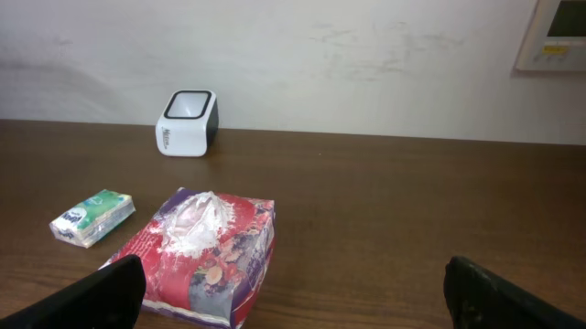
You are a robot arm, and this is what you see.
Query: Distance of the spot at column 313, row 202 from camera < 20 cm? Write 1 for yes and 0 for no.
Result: 0
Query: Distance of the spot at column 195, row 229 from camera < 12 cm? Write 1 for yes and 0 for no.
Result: 0
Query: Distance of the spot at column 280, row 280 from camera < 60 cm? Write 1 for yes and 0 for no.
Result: 1
